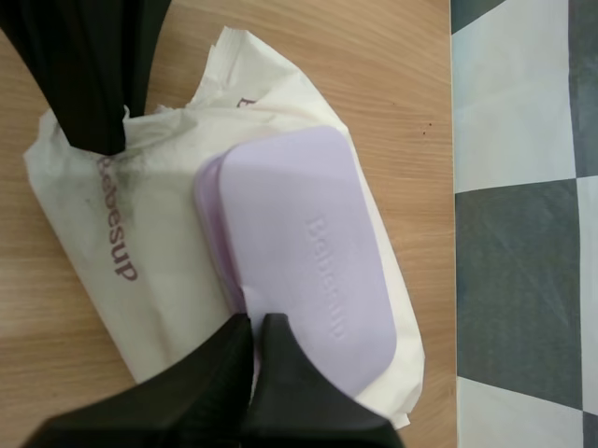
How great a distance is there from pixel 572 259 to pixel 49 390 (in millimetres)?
300

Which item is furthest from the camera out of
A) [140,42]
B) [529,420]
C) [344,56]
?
[529,420]

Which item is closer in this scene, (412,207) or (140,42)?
(140,42)

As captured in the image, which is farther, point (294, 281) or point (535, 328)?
point (535, 328)

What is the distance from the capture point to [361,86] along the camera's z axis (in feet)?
0.769

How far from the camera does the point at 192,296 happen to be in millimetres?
114

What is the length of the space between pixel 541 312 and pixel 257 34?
0.260 m

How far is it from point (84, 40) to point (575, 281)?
0.956 ft

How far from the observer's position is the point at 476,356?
11.09 inches

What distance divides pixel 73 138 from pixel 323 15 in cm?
16.4

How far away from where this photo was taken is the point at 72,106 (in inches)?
4.48

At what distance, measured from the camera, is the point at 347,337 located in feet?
0.391

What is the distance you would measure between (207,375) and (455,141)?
0.947ft

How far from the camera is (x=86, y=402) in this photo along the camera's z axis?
14.6 centimetres

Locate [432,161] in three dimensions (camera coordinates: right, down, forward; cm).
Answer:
(10.0, -5.1, 27.6)

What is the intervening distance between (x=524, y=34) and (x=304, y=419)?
33.0 centimetres

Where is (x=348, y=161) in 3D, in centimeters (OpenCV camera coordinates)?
(1.7, -2.4, 13.2)

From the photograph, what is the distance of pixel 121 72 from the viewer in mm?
114

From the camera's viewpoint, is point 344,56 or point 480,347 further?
point 480,347

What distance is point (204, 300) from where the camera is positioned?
11.5cm

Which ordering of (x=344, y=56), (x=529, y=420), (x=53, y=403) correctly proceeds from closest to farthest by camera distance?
1. (x=53, y=403)
2. (x=344, y=56)
3. (x=529, y=420)

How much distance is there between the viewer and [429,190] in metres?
0.276

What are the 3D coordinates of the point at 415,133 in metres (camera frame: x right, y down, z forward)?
(0.083, -0.069, 0.263)
